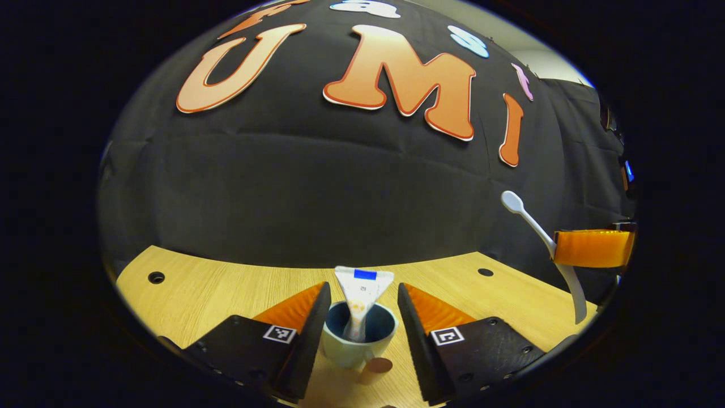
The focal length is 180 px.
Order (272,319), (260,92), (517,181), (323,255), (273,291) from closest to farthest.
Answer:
(272,319)
(260,92)
(273,291)
(323,255)
(517,181)

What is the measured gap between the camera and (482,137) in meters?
0.39

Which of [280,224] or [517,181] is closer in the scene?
[280,224]

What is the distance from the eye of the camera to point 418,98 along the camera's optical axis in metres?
0.31

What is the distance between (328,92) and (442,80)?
279mm

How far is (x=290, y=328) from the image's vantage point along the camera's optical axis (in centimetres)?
6.4

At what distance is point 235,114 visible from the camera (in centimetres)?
23.5

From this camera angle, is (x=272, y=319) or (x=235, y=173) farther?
(x=235, y=173)

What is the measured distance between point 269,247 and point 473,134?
595mm

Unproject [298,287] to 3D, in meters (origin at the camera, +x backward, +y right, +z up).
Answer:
(-0.337, -0.138, -0.194)

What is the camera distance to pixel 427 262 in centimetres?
51.0

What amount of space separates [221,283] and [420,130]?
57.3 centimetres

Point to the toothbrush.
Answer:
(535,229)

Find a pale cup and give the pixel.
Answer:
(355, 348)

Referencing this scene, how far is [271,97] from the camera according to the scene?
24.4cm

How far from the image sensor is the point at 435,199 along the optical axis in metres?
0.43

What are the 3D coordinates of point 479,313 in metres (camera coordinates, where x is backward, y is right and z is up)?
(-0.265, 0.252, -0.261)

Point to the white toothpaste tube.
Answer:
(362, 294)

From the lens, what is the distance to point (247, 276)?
323 millimetres

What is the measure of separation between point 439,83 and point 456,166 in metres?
0.25
